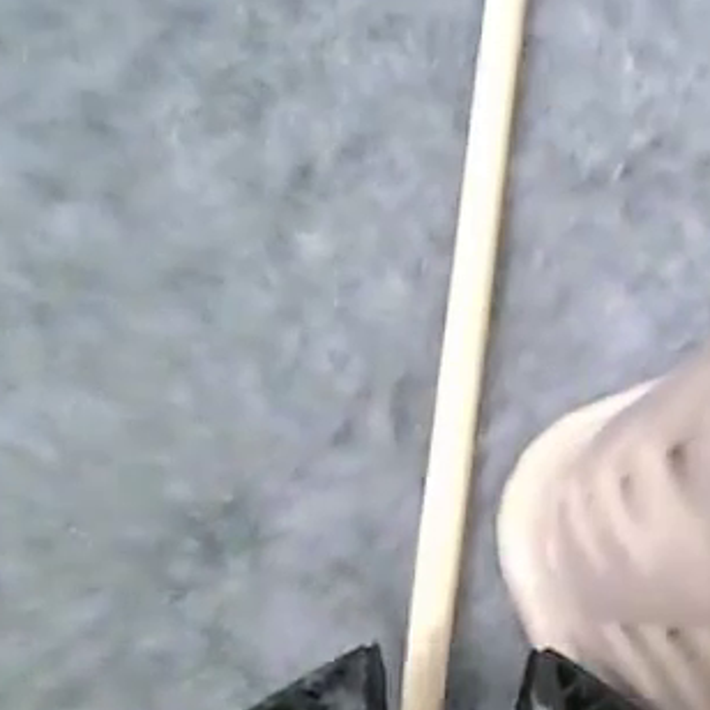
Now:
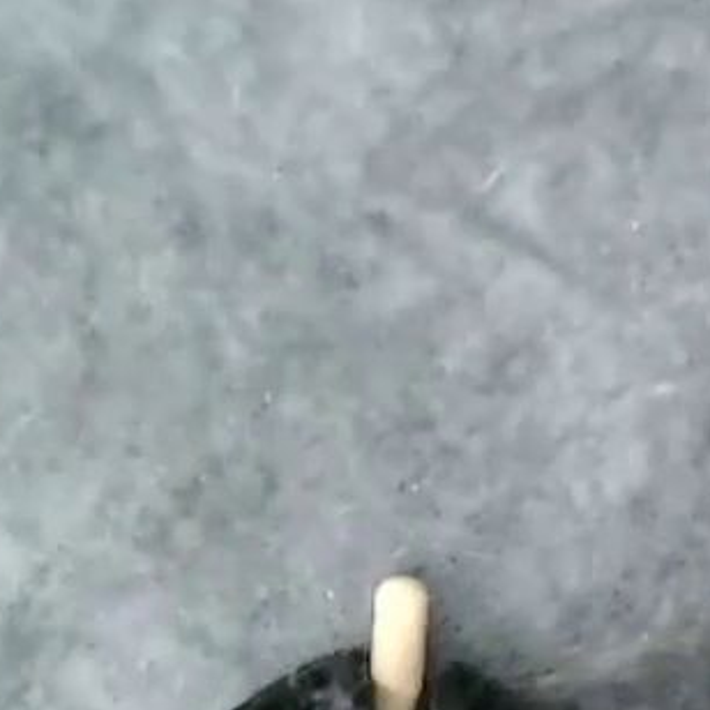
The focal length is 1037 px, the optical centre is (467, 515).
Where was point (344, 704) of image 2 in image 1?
on the gripper
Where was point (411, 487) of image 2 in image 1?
out of view
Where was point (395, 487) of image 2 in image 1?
out of view
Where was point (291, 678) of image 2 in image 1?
on the gripper
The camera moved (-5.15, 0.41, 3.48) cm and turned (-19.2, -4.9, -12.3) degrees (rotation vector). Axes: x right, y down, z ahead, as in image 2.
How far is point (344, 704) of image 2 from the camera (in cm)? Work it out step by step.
In image 1: it moves with the camera, so can't triangulate
Estimated depth ≈ 10.8 cm
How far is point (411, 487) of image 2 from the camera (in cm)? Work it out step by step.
In image 1: out of view, so can't triangulate
Estimated depth ≈ 11.3 cm
